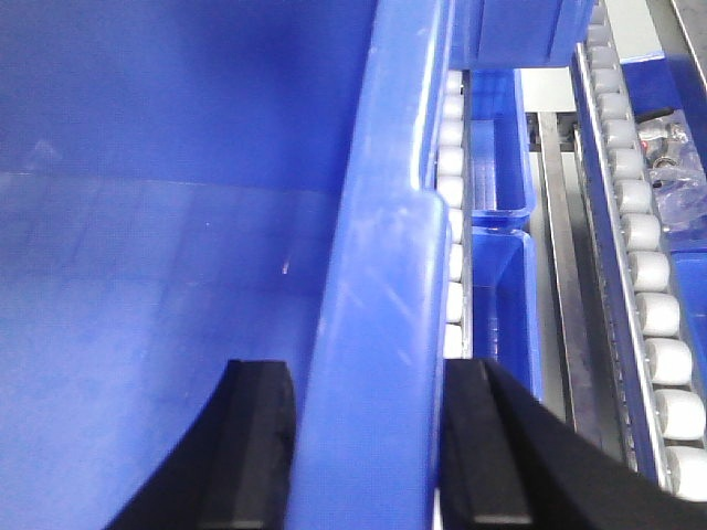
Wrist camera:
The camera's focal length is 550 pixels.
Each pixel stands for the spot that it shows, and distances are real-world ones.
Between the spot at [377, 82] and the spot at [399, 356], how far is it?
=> The distance separating the spot at [399, 356] and the spot at [377, 82] is roughly 6.5 centimetres.
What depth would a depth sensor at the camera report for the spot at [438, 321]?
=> In camera coordinates, the spot at [438, 321] has a depth of 9.9 centimetres.
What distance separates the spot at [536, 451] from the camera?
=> From the viewpoint of this photo, the spot at [536, 451] is 7.8 centimetres away.
